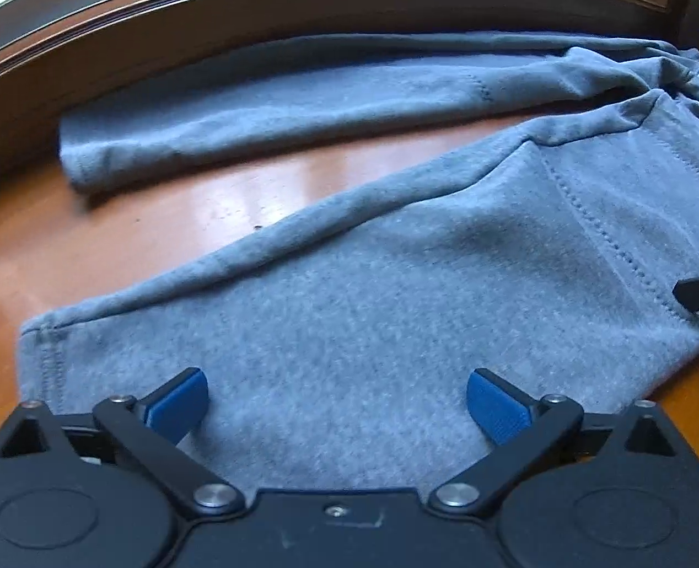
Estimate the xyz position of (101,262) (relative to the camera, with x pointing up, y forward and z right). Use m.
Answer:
(0.011, 0.182, -0.126)

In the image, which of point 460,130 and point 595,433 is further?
point 460,130

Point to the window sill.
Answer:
(216, 10)

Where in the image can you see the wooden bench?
[150,230]

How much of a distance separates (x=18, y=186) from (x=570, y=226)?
36.0 centimetres

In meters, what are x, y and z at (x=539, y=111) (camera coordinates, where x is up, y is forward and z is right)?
(0.134, 0.278, 0.150)

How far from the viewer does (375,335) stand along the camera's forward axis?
0.491 feet

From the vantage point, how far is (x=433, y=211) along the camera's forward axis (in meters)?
0.183

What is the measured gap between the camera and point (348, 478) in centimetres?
11.9

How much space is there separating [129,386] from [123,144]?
153 mm

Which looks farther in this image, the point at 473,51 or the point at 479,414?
the point at 473,51

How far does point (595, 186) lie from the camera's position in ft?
0.691

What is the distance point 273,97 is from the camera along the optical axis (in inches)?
10.29

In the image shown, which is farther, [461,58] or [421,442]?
[461,58]

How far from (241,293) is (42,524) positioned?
12.7cm

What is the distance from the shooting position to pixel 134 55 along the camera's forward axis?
0.237 meters

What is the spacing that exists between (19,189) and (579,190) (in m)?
0.376

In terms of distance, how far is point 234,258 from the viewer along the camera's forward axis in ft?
0.548

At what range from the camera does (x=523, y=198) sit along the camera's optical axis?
0.186 metres
